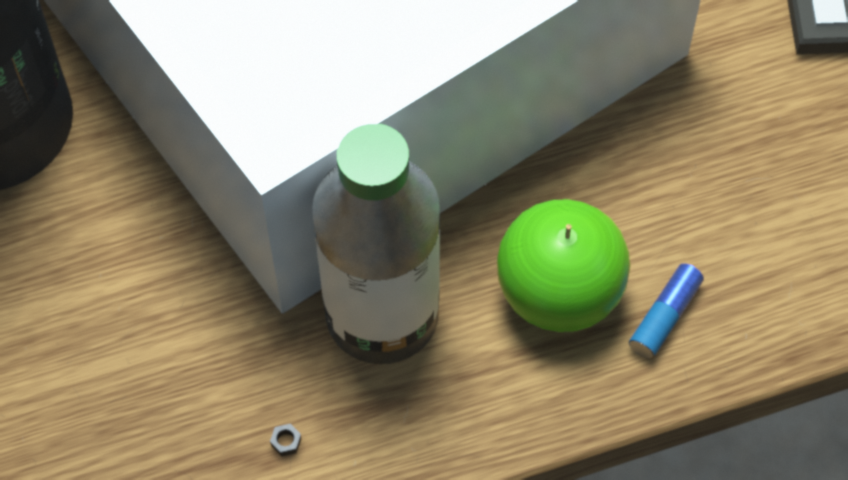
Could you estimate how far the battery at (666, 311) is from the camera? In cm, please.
85.9 centimetres
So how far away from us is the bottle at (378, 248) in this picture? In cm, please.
76.3 centimetres
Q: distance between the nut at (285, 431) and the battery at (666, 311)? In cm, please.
19.2 centimetres
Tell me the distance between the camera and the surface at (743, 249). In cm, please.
89.1 centimetres
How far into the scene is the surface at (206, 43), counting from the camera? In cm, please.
94.7 centimetres
